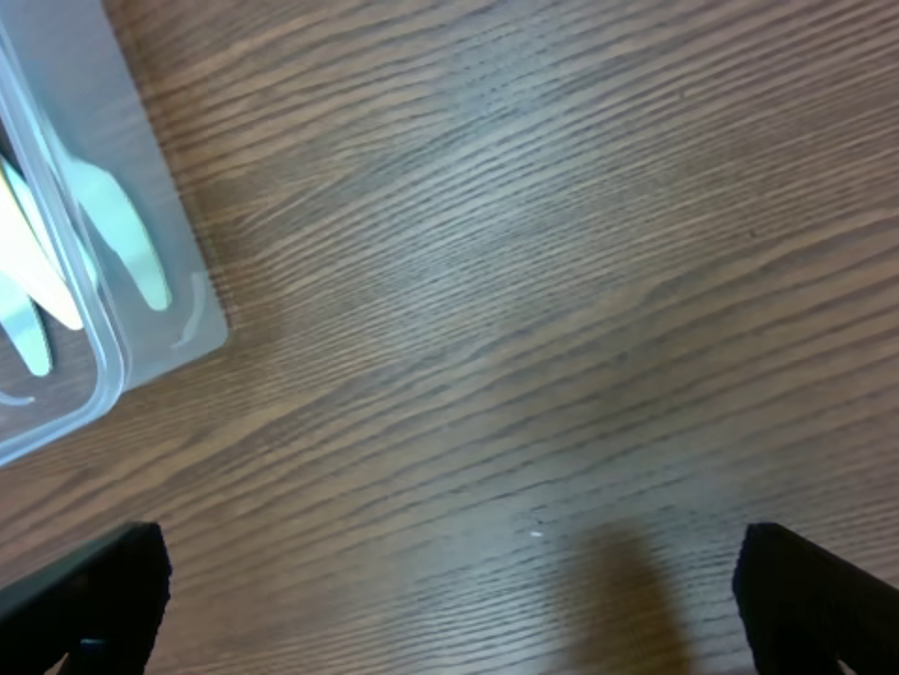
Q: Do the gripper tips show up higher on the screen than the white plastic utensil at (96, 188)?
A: No.
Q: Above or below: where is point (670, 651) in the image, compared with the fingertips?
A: Point (670, 651) appears below the fingertips in the image.
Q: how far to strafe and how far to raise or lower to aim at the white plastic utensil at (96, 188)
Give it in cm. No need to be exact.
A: You'd go 17 cm left and 1 cm up.
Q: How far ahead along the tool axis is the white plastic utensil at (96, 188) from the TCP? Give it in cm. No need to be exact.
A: 23 cm from the fingertips.
